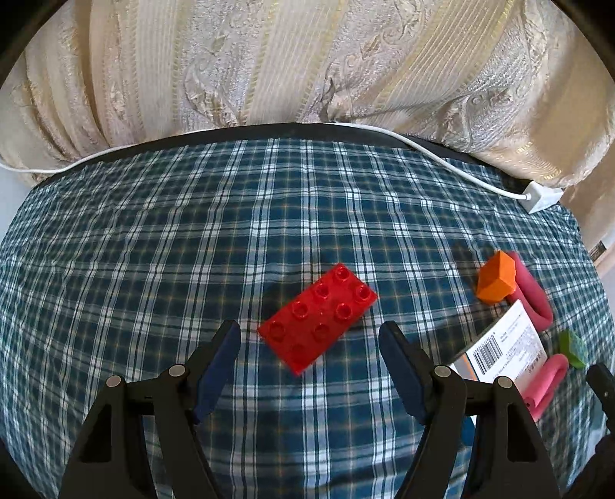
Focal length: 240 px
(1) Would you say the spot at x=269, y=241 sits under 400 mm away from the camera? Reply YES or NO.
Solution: YES.
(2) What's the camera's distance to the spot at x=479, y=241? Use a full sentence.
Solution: Seen from the camera, the spot at x=479, y=241 lies at a depth of 187 mm.
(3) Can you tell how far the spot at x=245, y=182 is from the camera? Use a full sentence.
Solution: The camera is separated from the spot at x=245, y=182 by 204 mm.
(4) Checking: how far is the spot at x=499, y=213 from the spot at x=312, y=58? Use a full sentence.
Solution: Between the spot at x=499, y=213 and the spot at x=312, y=58, the distance is 286 mm.
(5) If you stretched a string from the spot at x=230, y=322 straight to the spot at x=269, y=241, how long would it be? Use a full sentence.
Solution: Measured point to point, the spot at x=230, y=322 and the spot at x=269, y=241 are 79 mm apart.
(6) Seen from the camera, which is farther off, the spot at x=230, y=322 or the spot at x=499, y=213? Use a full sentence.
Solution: Of the pair the spot at x=230, y=322 and the spot at x=499, y=213, the one farther out is the spot at x=499, y=213.
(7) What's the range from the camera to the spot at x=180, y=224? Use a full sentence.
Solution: The image puts the spot at x=180, y=224 at a depth of 173 mm.
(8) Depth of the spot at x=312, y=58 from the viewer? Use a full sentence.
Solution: From where the picture was taken, the spot at x=312, y=58 is about 189 mm away.
